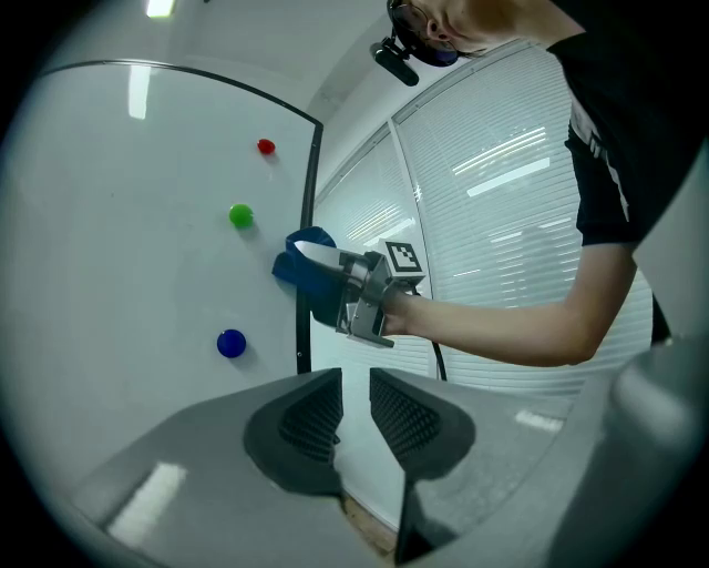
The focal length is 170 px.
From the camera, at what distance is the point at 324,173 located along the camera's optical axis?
1.332 m

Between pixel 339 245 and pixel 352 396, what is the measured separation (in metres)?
0.890

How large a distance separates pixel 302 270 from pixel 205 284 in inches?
4.50

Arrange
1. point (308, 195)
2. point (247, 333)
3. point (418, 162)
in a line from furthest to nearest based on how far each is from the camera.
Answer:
1. point (418, 162)
2. point (308, 195)
3. point (247, 333)

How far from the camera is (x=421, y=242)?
0.590 meters

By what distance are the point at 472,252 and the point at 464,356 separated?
1.072 ft

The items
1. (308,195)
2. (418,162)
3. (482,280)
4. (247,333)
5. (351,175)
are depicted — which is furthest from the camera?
(351,175)

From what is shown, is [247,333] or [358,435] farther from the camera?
[358,435]

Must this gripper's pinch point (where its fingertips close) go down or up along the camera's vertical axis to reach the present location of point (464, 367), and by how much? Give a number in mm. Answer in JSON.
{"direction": "down", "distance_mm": 209}

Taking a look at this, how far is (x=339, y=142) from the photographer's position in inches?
47.58

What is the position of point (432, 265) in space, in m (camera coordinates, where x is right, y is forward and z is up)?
(0.269, 0.555, 0.063)

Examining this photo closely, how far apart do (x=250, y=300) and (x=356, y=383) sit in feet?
2.705

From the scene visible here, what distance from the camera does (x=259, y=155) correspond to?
20.4cm

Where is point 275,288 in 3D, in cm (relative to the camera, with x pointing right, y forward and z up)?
(-9.8, 19.1, -0.6)

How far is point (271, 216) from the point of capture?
0.666 ft

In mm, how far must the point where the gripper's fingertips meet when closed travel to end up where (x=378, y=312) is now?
116

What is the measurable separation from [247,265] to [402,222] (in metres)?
0.641

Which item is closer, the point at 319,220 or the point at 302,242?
the point at 302,242

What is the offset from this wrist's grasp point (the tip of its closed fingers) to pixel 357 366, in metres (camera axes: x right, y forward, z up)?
(-0.002, 0.704, -0.377)

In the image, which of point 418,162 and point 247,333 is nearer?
point 247,333

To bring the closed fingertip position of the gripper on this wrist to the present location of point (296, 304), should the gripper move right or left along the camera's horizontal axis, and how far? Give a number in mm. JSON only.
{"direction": "left", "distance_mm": 83}

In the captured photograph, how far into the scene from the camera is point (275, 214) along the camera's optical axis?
0.207 m

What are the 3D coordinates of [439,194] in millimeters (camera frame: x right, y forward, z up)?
(314, 550, 336)

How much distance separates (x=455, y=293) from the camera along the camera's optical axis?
488 mm

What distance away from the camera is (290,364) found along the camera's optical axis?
18.3cm

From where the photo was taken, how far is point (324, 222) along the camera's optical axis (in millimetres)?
1222

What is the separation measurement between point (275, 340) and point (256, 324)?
28 millimetres
